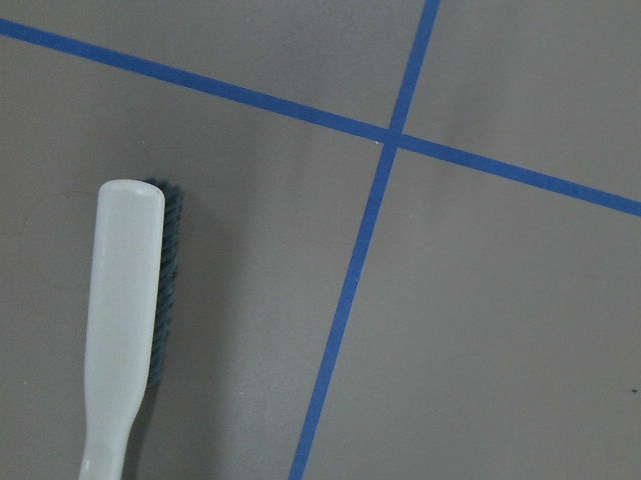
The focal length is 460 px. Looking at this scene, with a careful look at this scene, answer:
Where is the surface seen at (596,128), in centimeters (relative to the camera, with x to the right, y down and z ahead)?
(19.4, -7.8, 32.7)

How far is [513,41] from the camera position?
319 mm

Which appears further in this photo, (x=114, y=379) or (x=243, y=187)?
(x=243, y=187)

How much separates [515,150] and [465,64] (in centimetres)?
6.9

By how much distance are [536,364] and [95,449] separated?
30.6cm

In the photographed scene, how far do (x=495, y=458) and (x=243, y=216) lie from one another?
0.854ft

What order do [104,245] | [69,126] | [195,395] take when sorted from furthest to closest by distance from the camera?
[195,395] > [69,126] > [104,245]

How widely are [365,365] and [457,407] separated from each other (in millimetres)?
76

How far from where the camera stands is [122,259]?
27.5cm

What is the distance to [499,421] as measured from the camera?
34.6cm

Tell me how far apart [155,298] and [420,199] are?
7.41 inches

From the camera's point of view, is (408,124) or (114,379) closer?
(114,379)

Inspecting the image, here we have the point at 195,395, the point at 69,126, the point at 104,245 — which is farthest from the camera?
the point at 195,395

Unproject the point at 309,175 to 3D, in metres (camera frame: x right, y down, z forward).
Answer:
(-0.008, -0.044, 0.323)

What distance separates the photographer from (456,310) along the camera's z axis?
33.6 cm

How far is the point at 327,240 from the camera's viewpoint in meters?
0.328

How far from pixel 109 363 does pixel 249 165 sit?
15.5 cm

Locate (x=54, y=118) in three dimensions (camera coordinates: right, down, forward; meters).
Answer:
(-0.181, -0.081, 0.312)

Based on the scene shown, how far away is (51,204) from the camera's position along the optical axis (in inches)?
12.52

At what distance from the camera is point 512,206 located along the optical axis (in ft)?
1.083

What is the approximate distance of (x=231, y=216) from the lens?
32.3 centimetres

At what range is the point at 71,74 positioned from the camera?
31.0cm

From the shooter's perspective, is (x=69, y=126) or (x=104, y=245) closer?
(x=104, y=245)
